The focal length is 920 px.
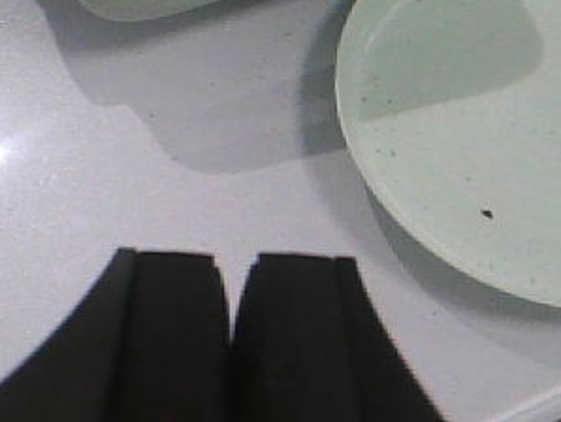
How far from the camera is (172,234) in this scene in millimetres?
371

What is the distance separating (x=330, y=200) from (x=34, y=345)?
0.13 m

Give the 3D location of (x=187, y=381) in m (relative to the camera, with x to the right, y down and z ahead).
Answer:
(-0.009, 0.016, 0.091)

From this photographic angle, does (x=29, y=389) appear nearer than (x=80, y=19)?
Yes

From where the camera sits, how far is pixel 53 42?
1.328ft

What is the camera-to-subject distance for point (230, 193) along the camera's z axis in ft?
1.24

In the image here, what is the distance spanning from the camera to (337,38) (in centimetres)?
41.0

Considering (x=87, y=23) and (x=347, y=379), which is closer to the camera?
(x=347, y=379)

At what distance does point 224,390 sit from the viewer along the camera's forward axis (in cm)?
9.1

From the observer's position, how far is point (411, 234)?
35.1 centimetres

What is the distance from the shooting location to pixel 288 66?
0.40 m

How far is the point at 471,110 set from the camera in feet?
1.28

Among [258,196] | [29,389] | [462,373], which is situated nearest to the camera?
[29,389]

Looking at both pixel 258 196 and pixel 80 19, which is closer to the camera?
pixel 258 196

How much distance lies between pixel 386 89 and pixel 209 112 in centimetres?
7.6

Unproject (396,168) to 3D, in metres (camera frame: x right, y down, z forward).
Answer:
(0.047, -0.017, 0.379)

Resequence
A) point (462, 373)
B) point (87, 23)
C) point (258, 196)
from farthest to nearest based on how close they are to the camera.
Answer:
point (87, 23)
point (258, 196)
point (462, 373)

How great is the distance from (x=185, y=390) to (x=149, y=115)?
1.020 ft

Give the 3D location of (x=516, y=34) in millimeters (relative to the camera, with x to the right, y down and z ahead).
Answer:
(104, -77, 406)

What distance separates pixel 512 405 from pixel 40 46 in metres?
0.24

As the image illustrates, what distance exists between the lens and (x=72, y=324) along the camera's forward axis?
0.10 metres

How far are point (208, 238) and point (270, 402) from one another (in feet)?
0.94

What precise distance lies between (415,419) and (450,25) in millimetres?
341
